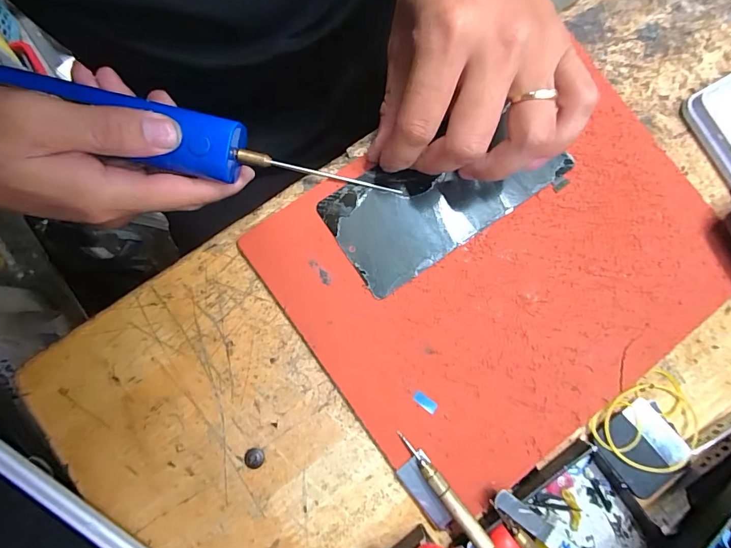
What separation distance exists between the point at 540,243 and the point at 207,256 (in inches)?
7.96

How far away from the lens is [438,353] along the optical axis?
236 mm

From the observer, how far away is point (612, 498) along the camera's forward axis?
0.235 meters

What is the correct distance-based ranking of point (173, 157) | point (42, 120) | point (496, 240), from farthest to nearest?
point (496, 240)
point (173, 157)
point (42, 120)

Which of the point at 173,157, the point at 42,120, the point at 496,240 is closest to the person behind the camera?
the point at 42,120

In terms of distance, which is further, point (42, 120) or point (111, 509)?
point (111, 509)

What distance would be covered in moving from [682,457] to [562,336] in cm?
8.8

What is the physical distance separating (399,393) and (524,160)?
0.143 metres

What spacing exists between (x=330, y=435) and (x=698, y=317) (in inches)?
9.18

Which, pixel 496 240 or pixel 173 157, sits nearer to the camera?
pixel 173 157

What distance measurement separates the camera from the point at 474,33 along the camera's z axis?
171 millimetres

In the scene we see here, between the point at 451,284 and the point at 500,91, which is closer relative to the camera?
the point at 500,91

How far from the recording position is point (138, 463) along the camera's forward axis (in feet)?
0.728

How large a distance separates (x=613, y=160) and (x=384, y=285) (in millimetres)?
169

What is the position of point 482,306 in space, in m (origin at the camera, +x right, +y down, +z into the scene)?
(0.070, 0.019, 0.241)

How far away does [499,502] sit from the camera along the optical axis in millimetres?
219

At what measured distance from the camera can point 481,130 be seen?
0.621ft

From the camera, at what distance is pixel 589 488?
23.6 centimetres

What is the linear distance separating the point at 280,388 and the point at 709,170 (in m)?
0.310

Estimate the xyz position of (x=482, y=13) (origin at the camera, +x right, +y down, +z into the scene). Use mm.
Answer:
(51, -115, 170)

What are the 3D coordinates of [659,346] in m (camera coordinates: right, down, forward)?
(0.177, 0.042, 0.246)

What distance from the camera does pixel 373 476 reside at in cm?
23.2

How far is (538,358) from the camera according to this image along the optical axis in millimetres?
241
